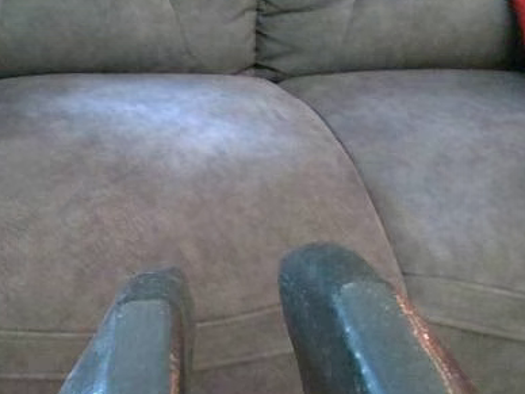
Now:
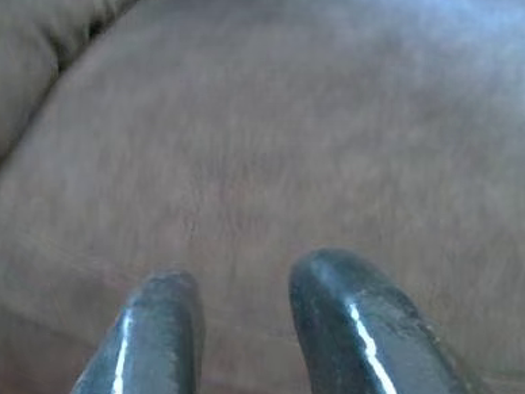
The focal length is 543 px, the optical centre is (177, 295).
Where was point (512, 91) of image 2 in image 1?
[167, 157]
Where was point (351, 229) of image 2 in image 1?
[77, 254]
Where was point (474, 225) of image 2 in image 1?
[151, 237]
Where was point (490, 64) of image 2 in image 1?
[154, 143]
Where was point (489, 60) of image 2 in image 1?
[153, 141]
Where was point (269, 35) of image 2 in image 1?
[11, 145]
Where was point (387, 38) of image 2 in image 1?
[90, 136]
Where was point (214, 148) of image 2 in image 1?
out of view
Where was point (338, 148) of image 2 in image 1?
[62, 208]
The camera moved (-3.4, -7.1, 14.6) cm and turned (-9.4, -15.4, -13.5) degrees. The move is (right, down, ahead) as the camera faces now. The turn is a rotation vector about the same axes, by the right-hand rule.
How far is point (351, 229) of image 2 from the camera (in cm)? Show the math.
Match in image 1: (77, 254)
Lens distortion: small
Without the rotation = (77, 254) rotated by (9.4, 15.4, 13.5) degrees = (246, 158)
Shift in x = 246 - 351 = -105 px
Pixels from centre = 246 - 177 = 69 px
Depth = (focal length · move right - pixels from centre · move ahead) / shift = (543 · (-3.4) - 69 · 14.6) / (-105) = (-1846.2 - 1007.4) / (-105) = -2853.6 / (-105) = 27.2 cm
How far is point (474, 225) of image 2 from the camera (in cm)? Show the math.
Match in image 1: (151, 237)
Lens distortion: small
Without the rotation = (151, 237) rotated by (9.4, 15.4, 13.5) degrees = (326, 155)
Shift in x = 326 - 474 = -148 px
Pixels from centre = 326 - 177 = 149 px
Depth = (focal length · move right - pixels from centre · move ahead) / shift = (543 · (-3.4) - 149 · 14.6) / (-148) = (-1846.2 - 2175.4) / (-148) = -4021.6 / (-148) = 27.2 cm
